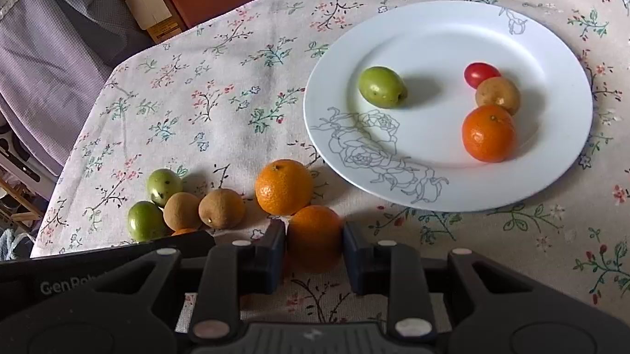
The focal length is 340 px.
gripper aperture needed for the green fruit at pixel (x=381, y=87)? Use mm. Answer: 35 mm
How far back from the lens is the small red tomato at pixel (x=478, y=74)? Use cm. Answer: 20.4 cm
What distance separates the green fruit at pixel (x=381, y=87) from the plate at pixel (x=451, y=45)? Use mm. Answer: 88 mm
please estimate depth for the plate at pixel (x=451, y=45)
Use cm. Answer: 25.0 cm
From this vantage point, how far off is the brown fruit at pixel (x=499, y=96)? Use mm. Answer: 178 mm
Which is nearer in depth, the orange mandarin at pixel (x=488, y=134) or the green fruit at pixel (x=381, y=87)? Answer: the orange mandarin
